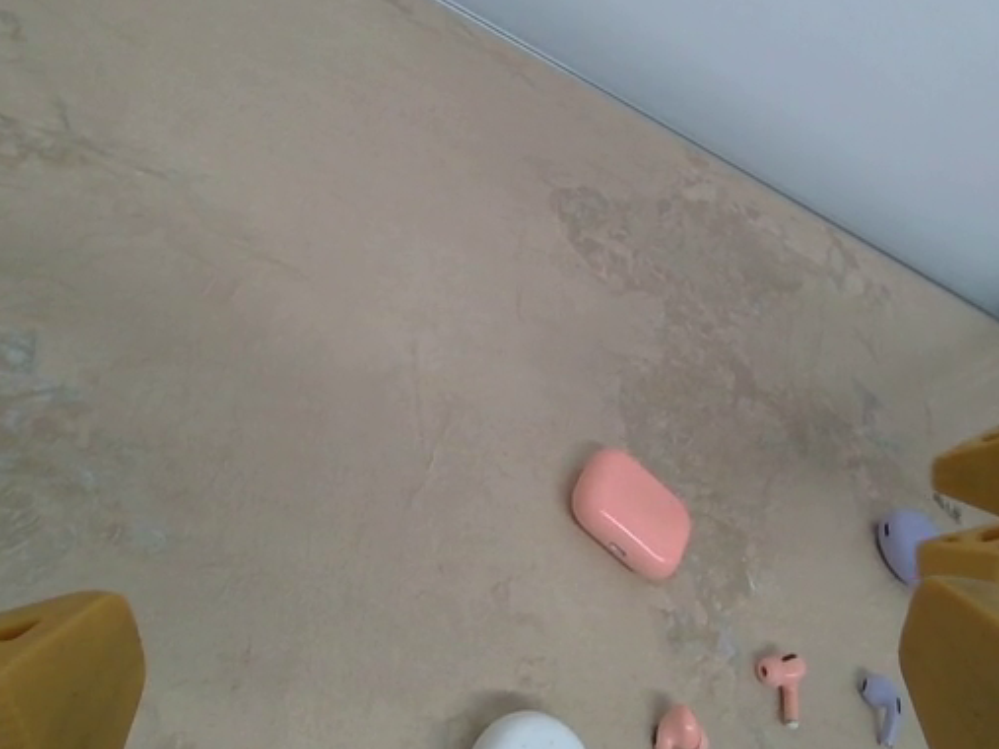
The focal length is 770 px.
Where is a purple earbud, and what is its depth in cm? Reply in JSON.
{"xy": [879, 692], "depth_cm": 39.6}
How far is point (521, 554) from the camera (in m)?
0.33
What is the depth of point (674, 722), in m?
0.31
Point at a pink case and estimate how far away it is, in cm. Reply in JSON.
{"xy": [621, 505], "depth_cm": 34.6}
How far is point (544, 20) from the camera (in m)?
0.65
